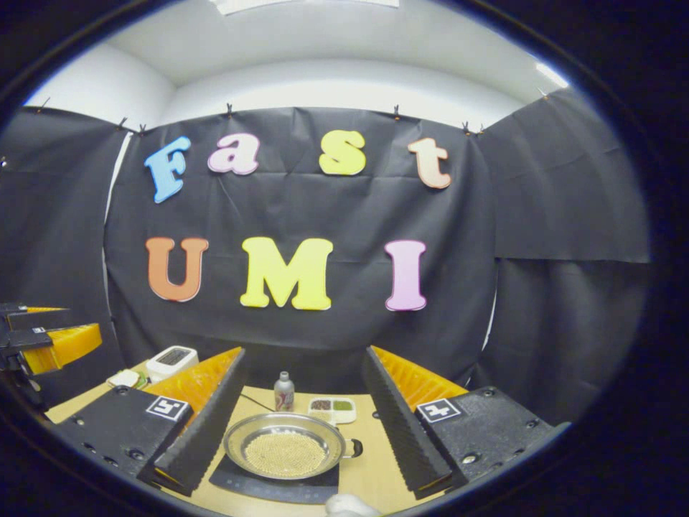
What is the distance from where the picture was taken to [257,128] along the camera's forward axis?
3.142 ft

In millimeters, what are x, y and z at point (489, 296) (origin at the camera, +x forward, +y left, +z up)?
(904, -676, -188)

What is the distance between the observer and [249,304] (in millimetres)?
848

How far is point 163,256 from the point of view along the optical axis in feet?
2.672

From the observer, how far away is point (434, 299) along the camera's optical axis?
2.977 feet

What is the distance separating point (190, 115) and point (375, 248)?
1515 mm

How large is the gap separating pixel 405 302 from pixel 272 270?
54.6cm

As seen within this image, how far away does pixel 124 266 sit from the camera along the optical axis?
772mm

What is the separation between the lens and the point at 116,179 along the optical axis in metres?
0.792

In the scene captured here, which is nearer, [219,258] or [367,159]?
[219,258]

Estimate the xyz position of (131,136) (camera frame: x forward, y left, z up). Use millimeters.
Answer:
(846, 1386, 1002)

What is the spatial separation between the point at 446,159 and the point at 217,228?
1139mm

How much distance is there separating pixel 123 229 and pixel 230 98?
1.141m

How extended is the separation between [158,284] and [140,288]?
0.134m

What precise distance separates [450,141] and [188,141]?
1424mm

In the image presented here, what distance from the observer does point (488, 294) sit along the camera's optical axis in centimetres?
90.4

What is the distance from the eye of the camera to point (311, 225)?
916mm

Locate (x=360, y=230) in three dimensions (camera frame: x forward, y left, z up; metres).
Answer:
(0.924, -0.066, 0.124)

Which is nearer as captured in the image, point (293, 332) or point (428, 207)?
point (293, 332)

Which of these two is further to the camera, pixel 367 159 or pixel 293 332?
pixel 367 159

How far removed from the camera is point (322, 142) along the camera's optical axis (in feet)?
3.173
